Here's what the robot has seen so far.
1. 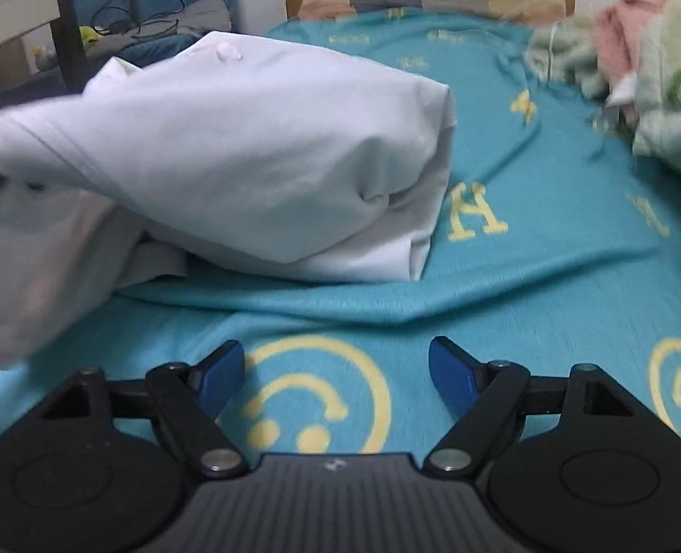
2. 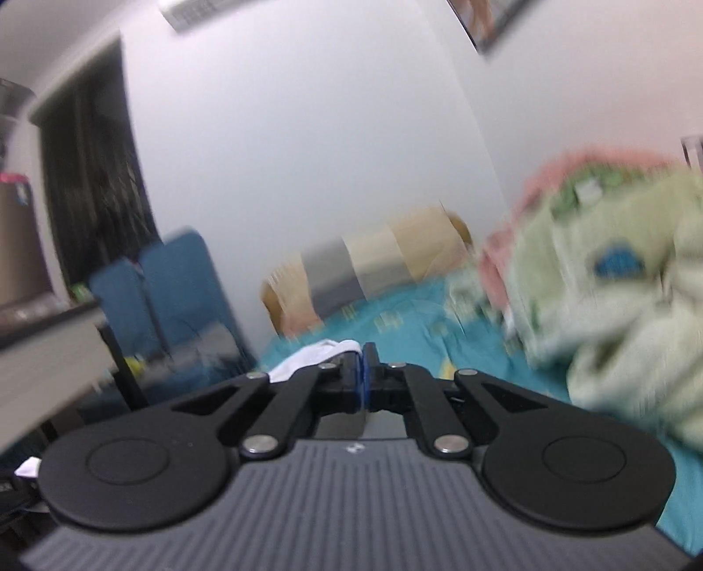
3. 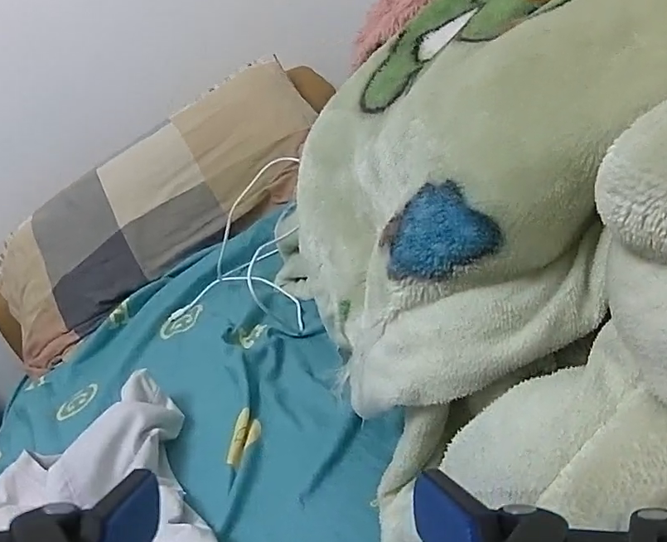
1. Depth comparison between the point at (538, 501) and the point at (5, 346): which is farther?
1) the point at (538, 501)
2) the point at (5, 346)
2
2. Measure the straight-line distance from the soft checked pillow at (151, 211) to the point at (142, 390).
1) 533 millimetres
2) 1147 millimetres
1
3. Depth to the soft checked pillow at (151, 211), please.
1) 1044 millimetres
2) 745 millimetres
1
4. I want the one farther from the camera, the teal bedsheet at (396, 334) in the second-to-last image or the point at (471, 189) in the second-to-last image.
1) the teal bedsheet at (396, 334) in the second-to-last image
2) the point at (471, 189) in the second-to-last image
2
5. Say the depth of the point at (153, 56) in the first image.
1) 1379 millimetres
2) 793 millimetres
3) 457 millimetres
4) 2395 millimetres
2
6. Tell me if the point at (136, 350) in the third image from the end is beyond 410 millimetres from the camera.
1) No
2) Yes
1
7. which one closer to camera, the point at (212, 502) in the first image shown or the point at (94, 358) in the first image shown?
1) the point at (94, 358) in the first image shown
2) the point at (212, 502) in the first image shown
2
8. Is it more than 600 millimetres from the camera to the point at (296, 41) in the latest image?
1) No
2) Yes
2
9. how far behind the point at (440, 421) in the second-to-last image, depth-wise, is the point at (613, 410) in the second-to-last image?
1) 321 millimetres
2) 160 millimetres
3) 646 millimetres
2
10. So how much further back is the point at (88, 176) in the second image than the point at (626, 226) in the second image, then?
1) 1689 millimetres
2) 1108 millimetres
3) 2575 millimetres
2
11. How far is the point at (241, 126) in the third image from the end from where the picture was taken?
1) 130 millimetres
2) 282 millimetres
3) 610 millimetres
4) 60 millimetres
1
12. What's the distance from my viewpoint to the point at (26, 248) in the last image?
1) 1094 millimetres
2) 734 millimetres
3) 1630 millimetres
1
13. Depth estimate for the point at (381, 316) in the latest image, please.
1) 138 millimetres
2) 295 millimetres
2
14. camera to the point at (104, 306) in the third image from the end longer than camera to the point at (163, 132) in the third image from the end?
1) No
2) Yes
2
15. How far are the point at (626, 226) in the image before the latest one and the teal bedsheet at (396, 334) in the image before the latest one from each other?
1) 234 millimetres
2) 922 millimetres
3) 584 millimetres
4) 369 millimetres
3
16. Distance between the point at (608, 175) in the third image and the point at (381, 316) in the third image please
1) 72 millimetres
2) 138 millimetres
2
